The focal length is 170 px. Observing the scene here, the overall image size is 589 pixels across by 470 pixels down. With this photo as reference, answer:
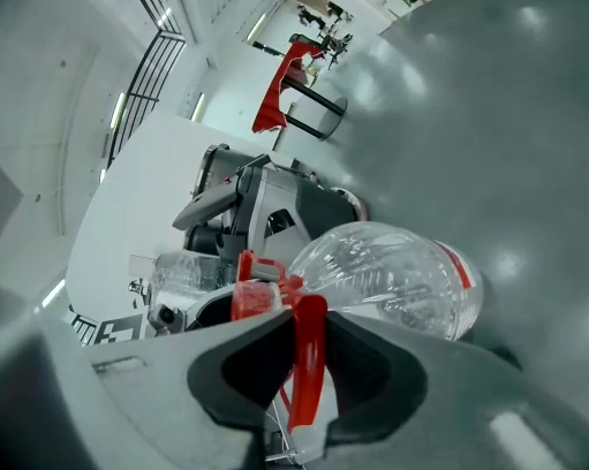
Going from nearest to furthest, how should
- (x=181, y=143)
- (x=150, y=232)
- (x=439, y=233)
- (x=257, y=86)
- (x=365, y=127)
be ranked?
(x=439, y=233)
(x=365, y=127)
(x=181, y=143)
(x=150, y=232)
(x=257, y=86)

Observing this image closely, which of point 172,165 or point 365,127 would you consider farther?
point 172,165

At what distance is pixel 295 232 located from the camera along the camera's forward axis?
74.2 centimetres

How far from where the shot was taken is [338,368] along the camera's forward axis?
89 mm

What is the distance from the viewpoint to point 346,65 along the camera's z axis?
163.9cm

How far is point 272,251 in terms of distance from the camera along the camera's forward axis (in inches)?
29.90

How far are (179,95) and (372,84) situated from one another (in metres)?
3.28

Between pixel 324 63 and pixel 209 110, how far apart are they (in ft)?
9.87

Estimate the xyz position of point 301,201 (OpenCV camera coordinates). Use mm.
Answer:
(27, -138, 698)

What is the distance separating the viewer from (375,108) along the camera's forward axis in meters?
1.00

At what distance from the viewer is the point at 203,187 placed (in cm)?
124.3

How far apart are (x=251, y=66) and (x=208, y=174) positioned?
3.88 meters

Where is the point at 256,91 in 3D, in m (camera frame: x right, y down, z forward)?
(-0.949, -3.317, 3.303)

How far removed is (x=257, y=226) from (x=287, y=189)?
0.19 meters

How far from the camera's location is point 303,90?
4.156 ft

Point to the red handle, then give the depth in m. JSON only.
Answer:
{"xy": [308, 356], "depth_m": 0.094}

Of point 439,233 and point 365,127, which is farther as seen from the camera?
point 365,127

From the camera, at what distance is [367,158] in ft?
3.28
